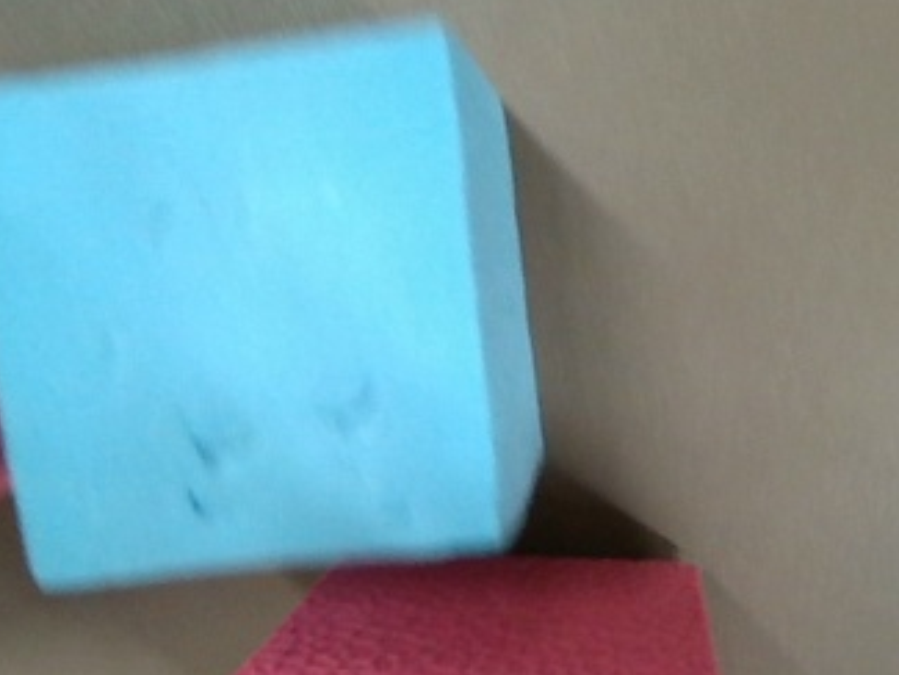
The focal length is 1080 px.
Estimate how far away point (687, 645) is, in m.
0.14
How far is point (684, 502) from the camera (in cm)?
18.7
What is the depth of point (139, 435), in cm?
12.8
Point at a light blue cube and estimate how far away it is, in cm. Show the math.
Position in the image: (244, 255)
Opposite edges: (213, 49), (278, 565)
Span in the image = √((278 - 213)² + (565 - 49)²) = 520 px
Physical span ≈ 6.0 cm
Depth = focal length × physical span / span in the image = 1080 × 6.0 / 520 = 12.5 cm
